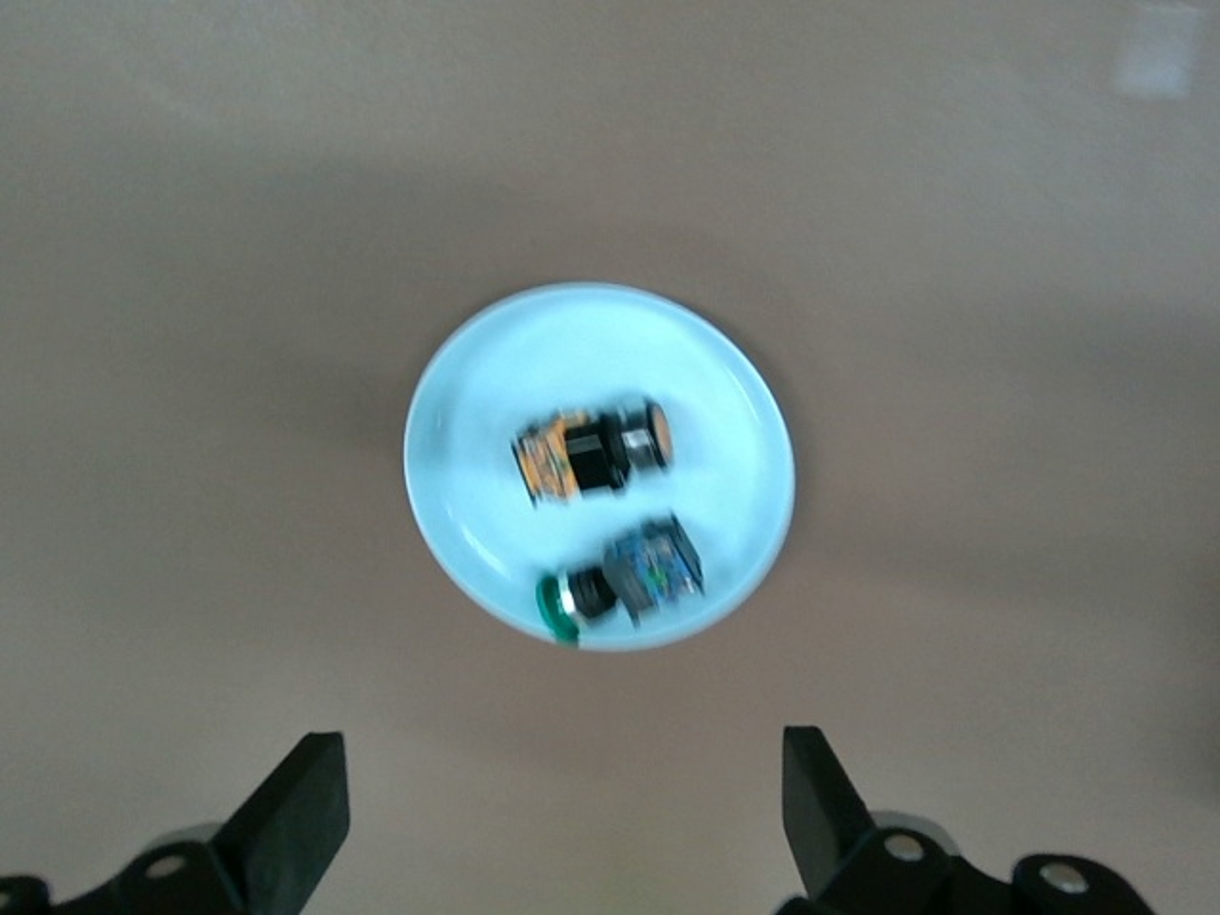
The depth of the orange switch @ [591, 454] is 332 mm.
In this image, the depth of the green-capped switch @ [620, 582] is roughly 356 mm.
To fit around the small light-blue plate, the fingers should spread 185 mm.
